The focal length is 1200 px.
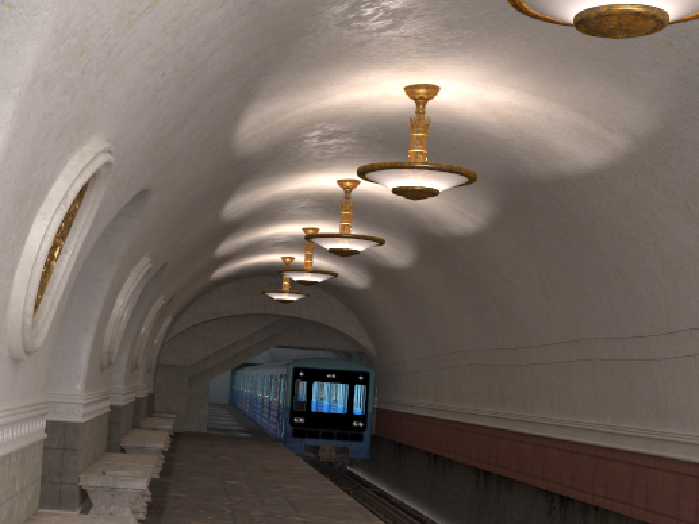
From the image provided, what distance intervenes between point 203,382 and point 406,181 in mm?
22022

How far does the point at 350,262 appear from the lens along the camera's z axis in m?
23.1

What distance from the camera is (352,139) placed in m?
12.5

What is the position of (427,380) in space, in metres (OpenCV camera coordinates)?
(1.52, 2.32, 23.62)

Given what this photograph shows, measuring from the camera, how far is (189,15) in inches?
230

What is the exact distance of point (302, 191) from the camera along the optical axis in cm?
1570

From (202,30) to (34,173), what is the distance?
61.1 inches

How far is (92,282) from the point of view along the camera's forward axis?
10.3 m

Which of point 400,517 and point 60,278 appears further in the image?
point 400,517

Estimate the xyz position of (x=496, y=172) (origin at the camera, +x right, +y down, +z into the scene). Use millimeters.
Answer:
(1508, -923, 12658)

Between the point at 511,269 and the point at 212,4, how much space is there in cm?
994

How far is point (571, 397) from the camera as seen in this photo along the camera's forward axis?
1485 cm

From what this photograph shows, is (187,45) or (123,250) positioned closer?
(187,45)

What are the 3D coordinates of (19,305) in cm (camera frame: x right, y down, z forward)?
(-158, 21, 564)

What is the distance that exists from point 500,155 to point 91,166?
679 centimetres

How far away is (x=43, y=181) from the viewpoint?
17.6 feet

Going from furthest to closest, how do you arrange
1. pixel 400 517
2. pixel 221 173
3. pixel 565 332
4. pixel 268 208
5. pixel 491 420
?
pixel 400 517 → pixel 491 420 → pixel 268 208 → pixel 565 332 → pixel 221 173

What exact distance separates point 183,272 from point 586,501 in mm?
7355

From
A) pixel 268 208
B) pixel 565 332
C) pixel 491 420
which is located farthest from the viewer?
pixel 491 420

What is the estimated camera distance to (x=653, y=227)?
10895mm

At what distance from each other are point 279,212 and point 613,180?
744 centimetres

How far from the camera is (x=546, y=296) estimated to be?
48.5ft

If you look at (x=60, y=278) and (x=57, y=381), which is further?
(x=57, y=381)
